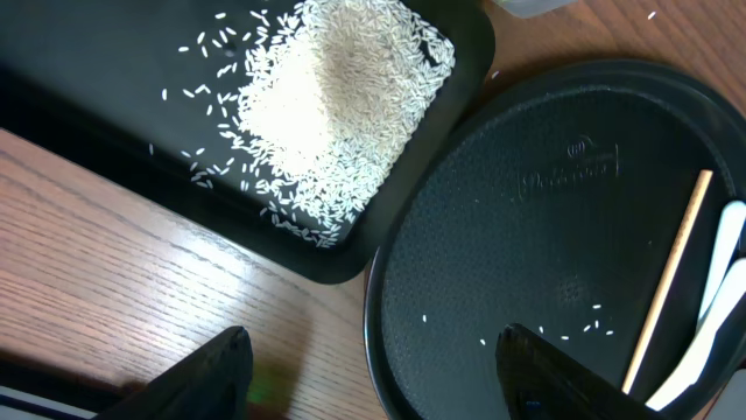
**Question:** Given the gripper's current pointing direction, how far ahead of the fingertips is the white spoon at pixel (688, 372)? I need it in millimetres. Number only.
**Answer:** 178

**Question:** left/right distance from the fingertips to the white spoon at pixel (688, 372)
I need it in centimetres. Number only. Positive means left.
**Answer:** -29.2

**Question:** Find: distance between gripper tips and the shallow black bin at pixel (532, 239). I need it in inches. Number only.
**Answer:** 9.3

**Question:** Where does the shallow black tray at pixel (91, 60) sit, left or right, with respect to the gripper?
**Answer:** left

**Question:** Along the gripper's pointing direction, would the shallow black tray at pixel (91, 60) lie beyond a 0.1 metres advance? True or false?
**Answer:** true

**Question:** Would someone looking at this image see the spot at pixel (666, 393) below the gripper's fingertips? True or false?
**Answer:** true

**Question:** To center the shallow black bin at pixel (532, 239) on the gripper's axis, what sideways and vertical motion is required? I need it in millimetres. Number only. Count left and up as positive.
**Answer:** [-123, -79]

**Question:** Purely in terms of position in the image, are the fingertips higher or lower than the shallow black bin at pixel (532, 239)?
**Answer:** lower

